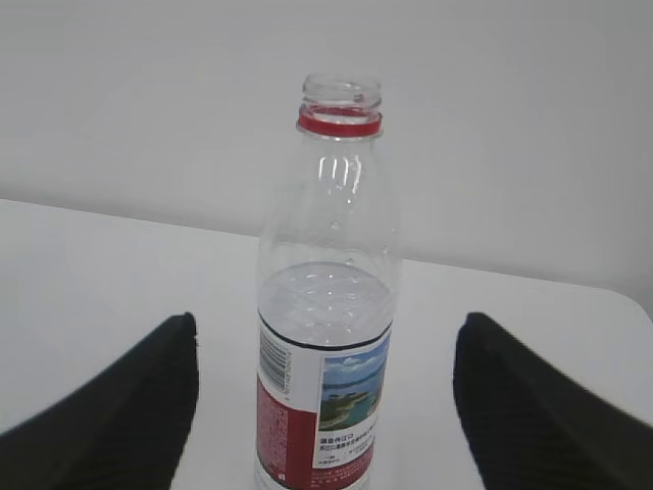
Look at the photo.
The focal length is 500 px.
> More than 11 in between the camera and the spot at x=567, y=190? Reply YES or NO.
YES.
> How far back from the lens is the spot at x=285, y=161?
49.2 cm.
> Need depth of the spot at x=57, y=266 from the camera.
45.3 cm.
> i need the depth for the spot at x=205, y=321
40.1 cm.
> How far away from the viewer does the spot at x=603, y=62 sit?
40.4 cm.
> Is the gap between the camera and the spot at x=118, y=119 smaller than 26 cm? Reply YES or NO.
NO.
